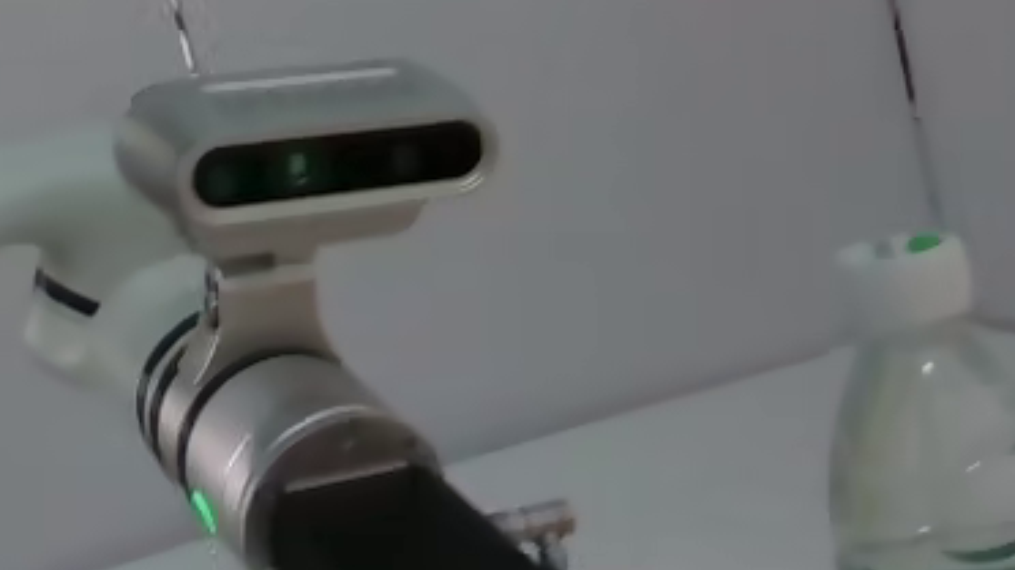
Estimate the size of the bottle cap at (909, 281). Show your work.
True span ≈ 2.9 cm
Endpoints: (850, 294), (970, 268)
Span in the image = √((970 - 850)² + (294 - 268)²) = 123 px
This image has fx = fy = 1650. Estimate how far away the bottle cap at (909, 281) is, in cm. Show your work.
Distance from the camera = focal length · true span / span in the image = 1650 · 2.9 / 123 = 38.9 cm
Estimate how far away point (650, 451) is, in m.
0.87
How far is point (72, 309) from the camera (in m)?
0.51
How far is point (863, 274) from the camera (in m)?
0.41
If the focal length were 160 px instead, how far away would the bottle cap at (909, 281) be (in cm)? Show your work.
Distance from the camera = focal length · true span / span in the image = 160 · 2.9 / 123 = 3.8 cm
